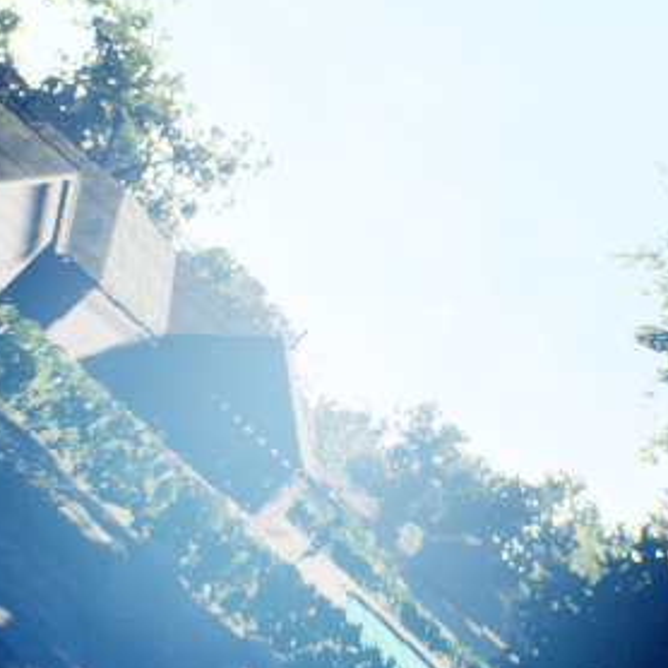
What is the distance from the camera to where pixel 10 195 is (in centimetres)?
2395

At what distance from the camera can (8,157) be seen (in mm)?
23397

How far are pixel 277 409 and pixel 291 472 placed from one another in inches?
131

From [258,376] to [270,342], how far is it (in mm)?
1893

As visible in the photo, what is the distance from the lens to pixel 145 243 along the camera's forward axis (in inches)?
1595

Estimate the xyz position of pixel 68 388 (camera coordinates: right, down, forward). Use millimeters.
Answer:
(-5861, 1199, 17096)

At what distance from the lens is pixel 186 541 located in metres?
16.0

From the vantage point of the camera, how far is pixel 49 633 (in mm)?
6743

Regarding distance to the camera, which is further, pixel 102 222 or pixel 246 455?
pixel 246 455

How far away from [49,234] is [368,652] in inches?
725

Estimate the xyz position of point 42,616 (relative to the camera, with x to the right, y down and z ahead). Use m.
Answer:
(-2.61, 2.53, 6.92)

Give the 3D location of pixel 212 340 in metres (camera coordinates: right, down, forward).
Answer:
(-6.43, 0.33, 41.02)

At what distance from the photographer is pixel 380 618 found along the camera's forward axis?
47.9m

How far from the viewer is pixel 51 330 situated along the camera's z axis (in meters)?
31.5

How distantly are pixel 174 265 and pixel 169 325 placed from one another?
5856mm

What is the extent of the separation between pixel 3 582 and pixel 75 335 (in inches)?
1094

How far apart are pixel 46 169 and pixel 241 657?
20.2 meters

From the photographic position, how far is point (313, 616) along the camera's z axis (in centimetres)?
1567

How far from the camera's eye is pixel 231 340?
41.0 m
